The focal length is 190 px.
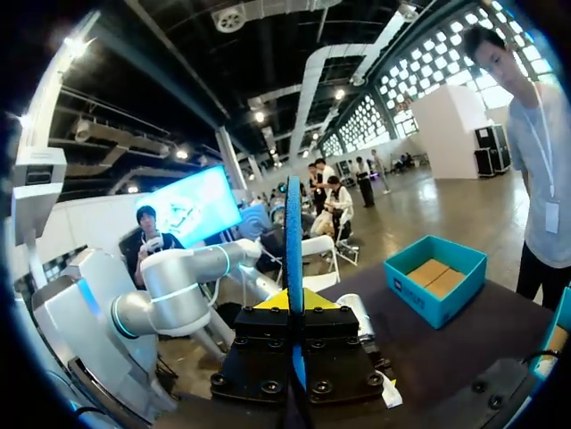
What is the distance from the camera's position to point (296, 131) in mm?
6785

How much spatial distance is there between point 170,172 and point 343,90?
679.5cm

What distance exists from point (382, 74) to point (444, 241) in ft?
24.20

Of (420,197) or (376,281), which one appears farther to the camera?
(420,197)

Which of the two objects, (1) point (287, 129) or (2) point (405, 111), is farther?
(1) point (287, 129)

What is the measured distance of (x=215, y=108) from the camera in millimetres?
4395

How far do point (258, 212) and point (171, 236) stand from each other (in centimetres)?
183.6

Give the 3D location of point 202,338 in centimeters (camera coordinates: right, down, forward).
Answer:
(-86.6, 106.8, 128.5)

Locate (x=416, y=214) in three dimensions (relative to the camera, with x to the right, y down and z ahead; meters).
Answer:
(2.357, -0.095, 3.227)

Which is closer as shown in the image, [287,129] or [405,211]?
[405,211]

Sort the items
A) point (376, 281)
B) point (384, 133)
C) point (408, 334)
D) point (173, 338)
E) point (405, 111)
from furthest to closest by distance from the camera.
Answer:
point (384, 133) > point (405, 111) > point (173, 338) > point (376, 281) > point (408, 334)

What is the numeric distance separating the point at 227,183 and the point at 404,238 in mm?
2647

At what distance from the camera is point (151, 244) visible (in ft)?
3.99

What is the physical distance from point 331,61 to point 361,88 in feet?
7.70

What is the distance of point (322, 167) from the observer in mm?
3500

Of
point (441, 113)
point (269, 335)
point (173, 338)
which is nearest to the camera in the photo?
point (269, 335)

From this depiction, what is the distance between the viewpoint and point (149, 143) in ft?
12.18

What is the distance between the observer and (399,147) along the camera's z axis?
241.91 inches

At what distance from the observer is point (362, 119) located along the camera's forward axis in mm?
6718

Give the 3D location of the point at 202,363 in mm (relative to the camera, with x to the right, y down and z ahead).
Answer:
(-1083, 1616, 1447)

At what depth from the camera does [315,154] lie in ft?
23.52

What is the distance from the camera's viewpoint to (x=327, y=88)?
18.092ft

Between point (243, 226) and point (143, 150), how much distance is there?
3991 mm
